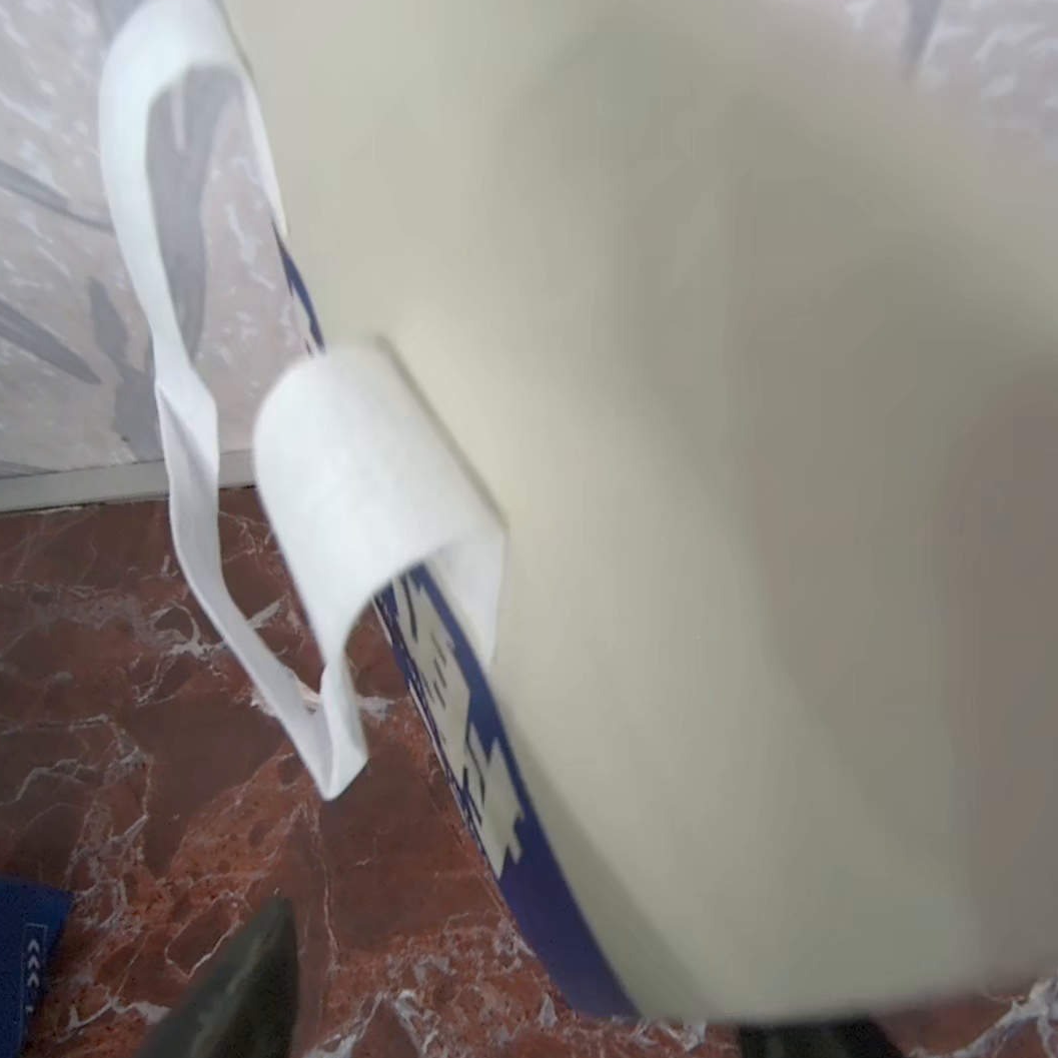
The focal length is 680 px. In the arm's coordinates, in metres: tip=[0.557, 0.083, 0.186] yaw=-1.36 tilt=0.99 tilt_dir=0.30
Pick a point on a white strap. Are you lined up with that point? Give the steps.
White strap: pixel (335, 417)
Spot straight below the gripper: (577, 948)
Gap right in the image ≈ -0.013 m
Gap up in the image ≈ 0.044 m
Image right, in the arm's axes = (cos(yaw), sin(yaw)) = (cos(-1.36), sin(-1.36)) = (0.209, -0.978)
Image up, in the arm's axes = (-sin(yaw), cos(yaw)) = (0.978, 0.209)
Move = gap right * image right + gap up * image up = -0.013 * (0.209, -0.978) + 0.044 * (0.978, 0.209) = (0.040, 0.022) m
New position = tip + move = (0.557, 0.083) + (0.040, 0.022) = (0.597, 0.105) m
Distance to move = sqrt(0.040^2 + 0.022^2) = 0.046 m
Lined up (within 0.02 m)? 0.046 >= 0.02, so no
